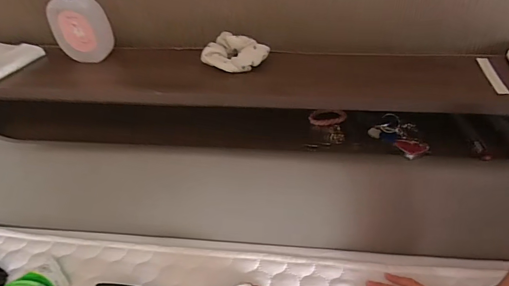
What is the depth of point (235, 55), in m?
0.48
